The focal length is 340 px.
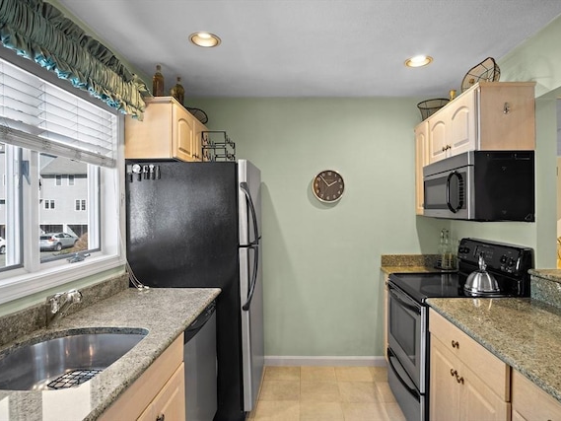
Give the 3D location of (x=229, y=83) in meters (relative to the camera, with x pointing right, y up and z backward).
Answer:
(-0.40, 1.00, -2.67)

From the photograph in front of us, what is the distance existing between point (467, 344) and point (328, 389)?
150cm

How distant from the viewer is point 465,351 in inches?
57.6

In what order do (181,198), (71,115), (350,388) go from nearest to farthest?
(71,115) → (181,198) → (350,388)

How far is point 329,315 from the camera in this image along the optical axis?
3023 mm

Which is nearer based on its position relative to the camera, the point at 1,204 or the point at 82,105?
the point at 1,204

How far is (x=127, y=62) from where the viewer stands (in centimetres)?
228

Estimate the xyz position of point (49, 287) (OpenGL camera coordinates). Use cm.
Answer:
(-106, -35, -161)

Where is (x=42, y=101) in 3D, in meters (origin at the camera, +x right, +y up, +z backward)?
(-1.10, 0.51, -1.62)

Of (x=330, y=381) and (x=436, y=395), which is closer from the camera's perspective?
(x=436, y=395)

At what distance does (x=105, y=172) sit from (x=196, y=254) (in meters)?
0.81

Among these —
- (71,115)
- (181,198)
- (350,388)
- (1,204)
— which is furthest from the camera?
(350,388)

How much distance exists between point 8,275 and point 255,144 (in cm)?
201

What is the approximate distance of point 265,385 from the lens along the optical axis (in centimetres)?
271

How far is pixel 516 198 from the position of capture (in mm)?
1876

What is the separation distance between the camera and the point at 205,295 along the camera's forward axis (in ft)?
6.58

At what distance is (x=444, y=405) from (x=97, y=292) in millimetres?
1923

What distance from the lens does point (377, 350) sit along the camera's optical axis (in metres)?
2.99

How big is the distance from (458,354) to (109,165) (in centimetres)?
221

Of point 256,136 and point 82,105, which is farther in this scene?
point 256,136

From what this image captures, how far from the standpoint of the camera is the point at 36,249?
163 cm

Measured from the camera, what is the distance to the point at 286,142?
3.03 metres

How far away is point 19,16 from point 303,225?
2267 millimetres
